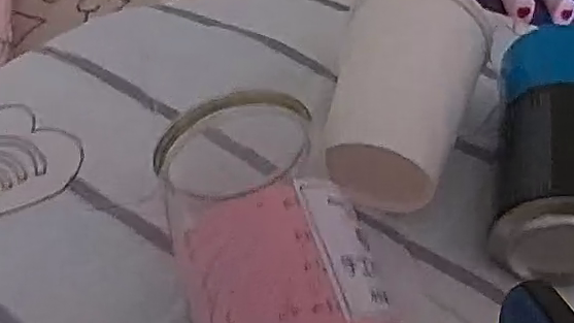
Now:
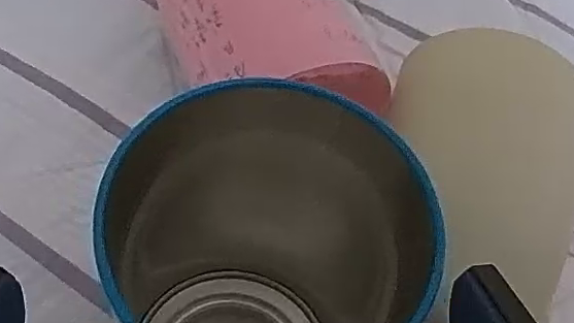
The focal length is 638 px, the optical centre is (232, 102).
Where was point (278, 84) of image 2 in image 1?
moved
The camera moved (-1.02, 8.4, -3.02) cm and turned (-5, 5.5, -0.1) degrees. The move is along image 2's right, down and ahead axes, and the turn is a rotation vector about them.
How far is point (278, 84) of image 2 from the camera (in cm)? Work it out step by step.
Match in image 1: it moved, so can't triangulate
Estimated depth ≈ 12.7 cm
